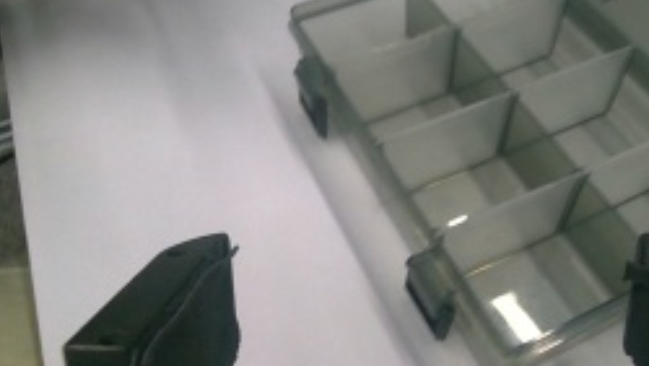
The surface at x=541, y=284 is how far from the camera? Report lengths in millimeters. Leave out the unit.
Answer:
222
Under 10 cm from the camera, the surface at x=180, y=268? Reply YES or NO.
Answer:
YES
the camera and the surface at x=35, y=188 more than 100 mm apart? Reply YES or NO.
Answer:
YES
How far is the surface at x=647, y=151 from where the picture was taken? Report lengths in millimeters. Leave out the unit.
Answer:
213
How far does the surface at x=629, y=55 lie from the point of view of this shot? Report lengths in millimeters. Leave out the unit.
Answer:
243
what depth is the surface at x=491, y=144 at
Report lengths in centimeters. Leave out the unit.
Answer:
25.3
